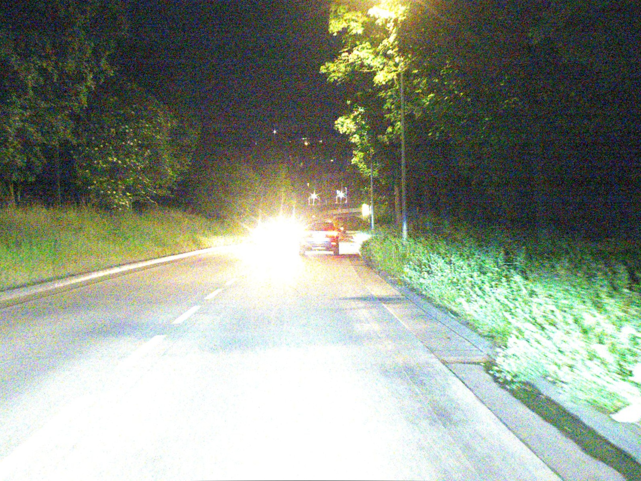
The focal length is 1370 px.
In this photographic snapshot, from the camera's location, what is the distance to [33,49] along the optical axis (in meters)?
32.4

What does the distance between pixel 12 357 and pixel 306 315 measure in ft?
23.7

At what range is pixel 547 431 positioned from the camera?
32.3 ft

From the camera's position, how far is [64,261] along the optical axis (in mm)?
31224

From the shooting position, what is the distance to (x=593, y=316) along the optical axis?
40.3ft

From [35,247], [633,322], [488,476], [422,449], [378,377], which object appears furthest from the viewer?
[35,247]

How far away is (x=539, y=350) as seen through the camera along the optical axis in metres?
11.5

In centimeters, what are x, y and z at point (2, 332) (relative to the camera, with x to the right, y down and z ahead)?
(-425, 123, 1830)

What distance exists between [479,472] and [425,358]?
259 inches

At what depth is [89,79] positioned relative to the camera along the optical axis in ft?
116

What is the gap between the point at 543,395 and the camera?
11.8 m

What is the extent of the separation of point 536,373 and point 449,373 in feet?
5.72

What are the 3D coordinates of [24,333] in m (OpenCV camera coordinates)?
(-3.90, 1.22, 18.03)

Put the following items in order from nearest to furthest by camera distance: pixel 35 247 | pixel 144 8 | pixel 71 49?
pixel 35 247
pixel 71 49
pixel 144 8

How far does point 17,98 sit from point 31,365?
19.2m

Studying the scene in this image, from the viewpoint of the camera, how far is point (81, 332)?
18159mm

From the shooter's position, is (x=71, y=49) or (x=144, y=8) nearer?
(x=71, y=49)

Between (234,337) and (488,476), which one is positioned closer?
(488,476)

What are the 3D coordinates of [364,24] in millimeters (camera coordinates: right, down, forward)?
(1377, -6739, 43182)

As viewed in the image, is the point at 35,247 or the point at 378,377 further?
the point at 35,247

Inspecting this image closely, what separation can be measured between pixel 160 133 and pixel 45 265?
26009 millimetres

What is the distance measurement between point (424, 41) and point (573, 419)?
2364cm

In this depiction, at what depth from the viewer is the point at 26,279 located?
27325 millimetres
